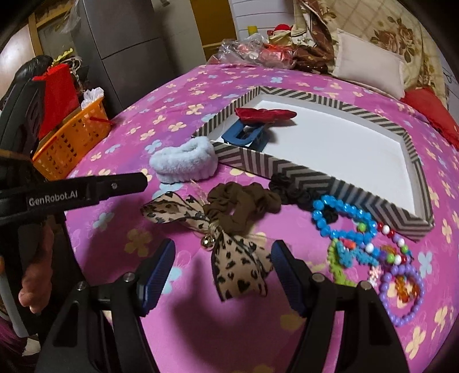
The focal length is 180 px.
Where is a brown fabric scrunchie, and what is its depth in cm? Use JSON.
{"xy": [244, 206], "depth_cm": 14.6}
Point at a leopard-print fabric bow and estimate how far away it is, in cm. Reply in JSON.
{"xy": [238, 264], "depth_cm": 11.6}
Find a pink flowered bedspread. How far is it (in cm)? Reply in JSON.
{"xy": [115, 244], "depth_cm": 18.7}
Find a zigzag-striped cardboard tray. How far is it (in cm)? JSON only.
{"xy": [287, 169], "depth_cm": 17.0}
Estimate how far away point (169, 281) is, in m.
0.149
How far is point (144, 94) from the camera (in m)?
1.062
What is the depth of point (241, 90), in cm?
42.3
